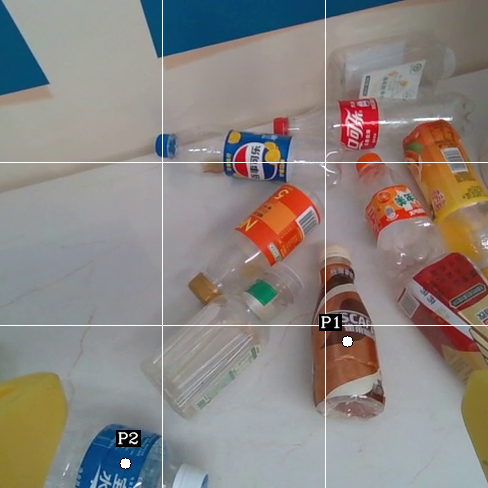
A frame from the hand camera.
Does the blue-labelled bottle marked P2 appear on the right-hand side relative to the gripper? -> No.
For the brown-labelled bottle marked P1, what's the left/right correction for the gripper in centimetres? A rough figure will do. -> Right by 7 cm.
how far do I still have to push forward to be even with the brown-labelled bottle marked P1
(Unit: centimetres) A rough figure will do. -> Approximately 19 cm.
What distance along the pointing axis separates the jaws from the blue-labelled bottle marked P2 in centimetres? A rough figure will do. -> Approximately 12 cm.
